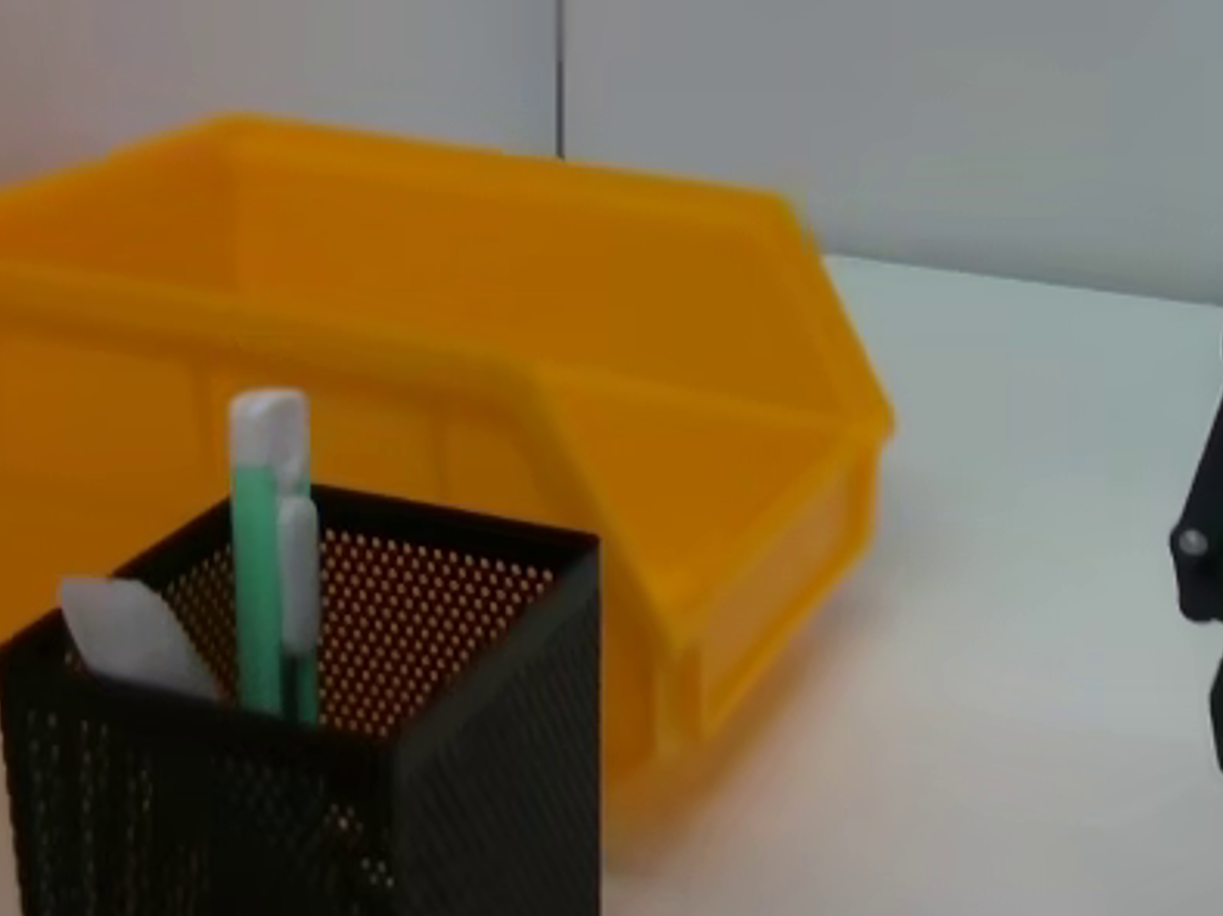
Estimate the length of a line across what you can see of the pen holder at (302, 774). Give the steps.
True size ≈ 9.8 cm
Opposite edges: (1, 721), (600, 721)
Size in pixels = 600 - 1 = 599 px
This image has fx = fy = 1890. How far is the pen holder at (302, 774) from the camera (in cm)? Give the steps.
Depth = focal length × true size / size in pixels = 1890 × 9.8 / 599 = 30.9 cm
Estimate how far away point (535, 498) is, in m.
0.406
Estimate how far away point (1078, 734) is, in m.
0.489
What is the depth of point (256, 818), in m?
0.288
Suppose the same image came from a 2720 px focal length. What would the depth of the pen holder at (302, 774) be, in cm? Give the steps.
Depth = focal length × true size / size in pixels = 2720 × 9.8 / 599 = 44.5 cm
